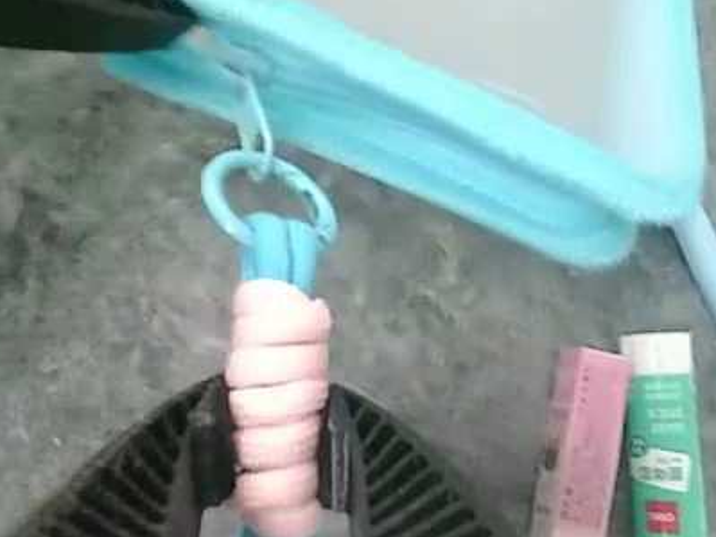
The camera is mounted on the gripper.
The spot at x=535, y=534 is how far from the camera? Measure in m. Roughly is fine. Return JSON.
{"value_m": 0.23}

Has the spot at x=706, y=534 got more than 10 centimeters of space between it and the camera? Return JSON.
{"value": true}

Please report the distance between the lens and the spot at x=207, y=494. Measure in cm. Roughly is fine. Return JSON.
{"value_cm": 12}

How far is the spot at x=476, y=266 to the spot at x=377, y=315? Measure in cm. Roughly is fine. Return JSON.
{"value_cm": 3}

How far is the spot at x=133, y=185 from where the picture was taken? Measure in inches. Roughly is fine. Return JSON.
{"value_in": 9}

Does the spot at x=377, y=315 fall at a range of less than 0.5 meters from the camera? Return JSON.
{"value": true}

